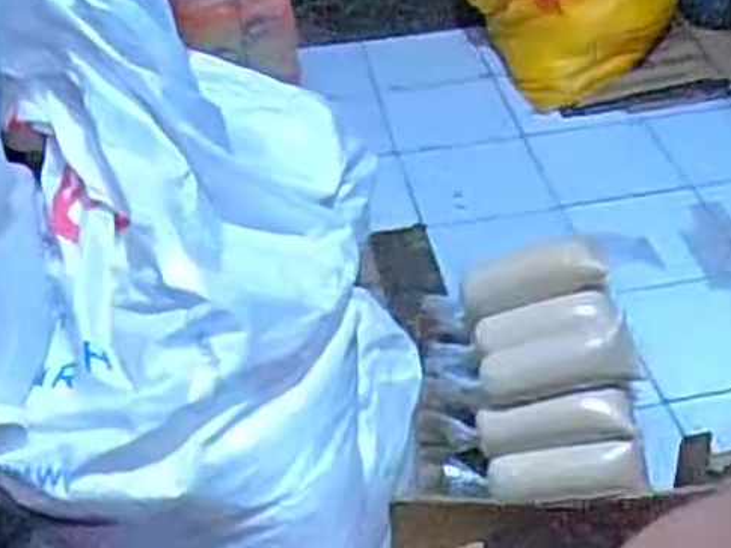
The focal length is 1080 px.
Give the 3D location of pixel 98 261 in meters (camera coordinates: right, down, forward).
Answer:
(-0.184, -0.009, 0.759)

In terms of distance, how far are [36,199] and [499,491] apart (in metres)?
0.48

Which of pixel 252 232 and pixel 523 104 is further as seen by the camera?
pixel 523 104

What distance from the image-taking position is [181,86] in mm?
779

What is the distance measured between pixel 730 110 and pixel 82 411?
130.8 cm

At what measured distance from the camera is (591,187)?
1.57 meters

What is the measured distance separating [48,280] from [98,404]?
0.444 ft

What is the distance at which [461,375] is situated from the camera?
1.01 m

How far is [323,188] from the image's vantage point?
1130 millimetres

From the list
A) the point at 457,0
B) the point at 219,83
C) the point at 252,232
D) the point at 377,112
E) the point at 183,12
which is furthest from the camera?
the point at 457,0

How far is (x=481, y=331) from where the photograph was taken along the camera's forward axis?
1.01 m

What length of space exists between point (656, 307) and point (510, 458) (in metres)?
0.53

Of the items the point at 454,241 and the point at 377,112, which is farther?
the point at 377,112

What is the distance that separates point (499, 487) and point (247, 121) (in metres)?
0.44

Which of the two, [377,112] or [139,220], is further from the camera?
[377,112]

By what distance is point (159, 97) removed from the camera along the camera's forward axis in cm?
76.7

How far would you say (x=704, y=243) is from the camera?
1.49 meters

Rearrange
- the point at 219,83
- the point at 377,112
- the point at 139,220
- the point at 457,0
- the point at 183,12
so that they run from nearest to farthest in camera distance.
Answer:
the point at 139,220, the point at 219,83, the point at 183,12, the point at 377,112, the point at 457,0

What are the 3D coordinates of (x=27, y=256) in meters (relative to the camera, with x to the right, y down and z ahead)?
(-0.235, -0.012, 0.769)

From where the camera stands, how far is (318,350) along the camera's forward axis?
2.481 feet

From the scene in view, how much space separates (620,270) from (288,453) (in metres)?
0.80

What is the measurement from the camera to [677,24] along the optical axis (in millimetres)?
1742

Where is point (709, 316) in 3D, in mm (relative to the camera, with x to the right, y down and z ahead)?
(462, 58, 1432)
